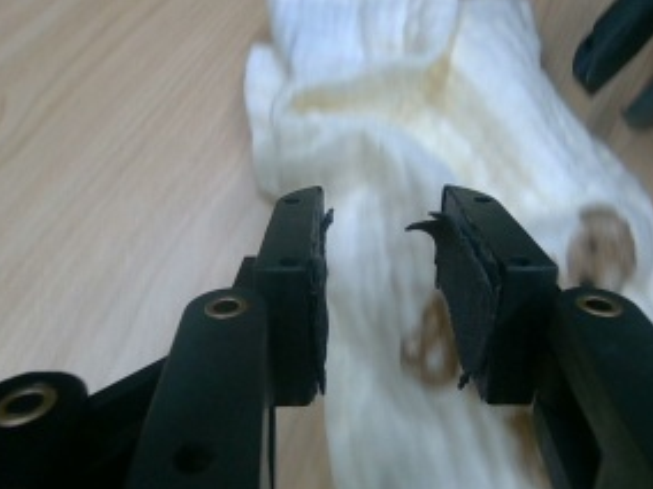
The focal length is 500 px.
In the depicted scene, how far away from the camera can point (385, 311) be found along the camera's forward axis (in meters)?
0.146

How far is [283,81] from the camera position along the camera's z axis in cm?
18.4

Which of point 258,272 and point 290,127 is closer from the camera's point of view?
point 258,272

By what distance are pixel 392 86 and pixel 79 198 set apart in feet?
0.389

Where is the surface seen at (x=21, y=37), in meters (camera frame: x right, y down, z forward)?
(-0.132, -0.090, 0.219)

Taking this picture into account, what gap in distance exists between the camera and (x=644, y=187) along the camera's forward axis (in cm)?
18.4

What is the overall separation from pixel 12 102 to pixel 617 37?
22.8 centimetres

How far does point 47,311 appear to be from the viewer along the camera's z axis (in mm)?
164

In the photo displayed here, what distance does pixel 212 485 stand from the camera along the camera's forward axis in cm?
4.8

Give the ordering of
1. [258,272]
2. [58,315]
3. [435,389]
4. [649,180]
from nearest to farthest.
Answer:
[258,272] < [435,389] < [58,315] < [649,180]

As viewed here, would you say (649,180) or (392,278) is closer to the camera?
(392,278)

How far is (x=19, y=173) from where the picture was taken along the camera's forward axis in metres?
0.188

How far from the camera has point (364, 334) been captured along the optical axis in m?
0.147

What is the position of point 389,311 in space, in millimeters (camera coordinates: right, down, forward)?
(19, 19, 145)

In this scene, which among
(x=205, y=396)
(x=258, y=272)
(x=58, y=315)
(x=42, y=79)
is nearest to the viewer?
(x=205, y=396)

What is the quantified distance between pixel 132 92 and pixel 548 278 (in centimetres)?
18.5

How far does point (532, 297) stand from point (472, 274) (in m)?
0.013

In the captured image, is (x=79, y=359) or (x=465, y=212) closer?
(x=465, y=212)

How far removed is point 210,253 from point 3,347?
6.9 cm

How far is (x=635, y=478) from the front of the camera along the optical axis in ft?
0.160

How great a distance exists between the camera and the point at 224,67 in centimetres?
21.1

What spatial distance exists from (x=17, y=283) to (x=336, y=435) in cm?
11.6

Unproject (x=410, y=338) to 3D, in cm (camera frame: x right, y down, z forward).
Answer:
(2.4, 2.7, 14.3)
